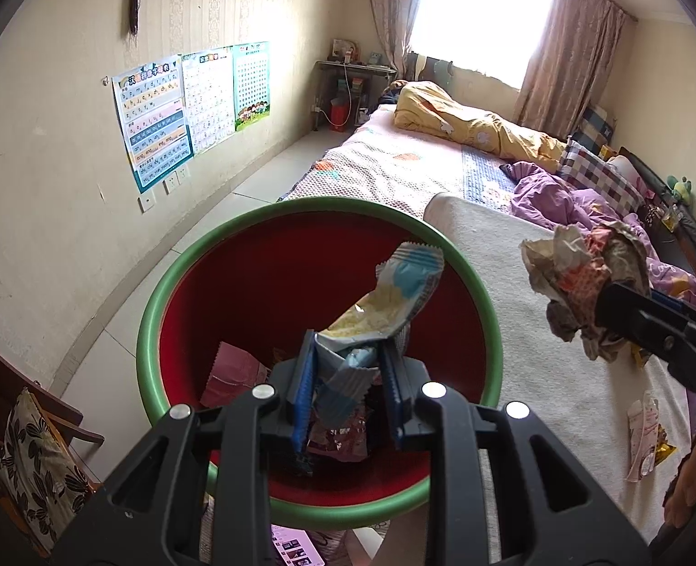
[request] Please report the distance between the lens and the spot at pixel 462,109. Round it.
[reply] 148 cm
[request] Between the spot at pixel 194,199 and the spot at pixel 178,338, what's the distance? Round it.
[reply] 152 cm
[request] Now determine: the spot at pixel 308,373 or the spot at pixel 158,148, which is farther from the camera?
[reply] the spot at pixel 158,148
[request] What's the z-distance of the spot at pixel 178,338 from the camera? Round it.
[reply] 17 cm
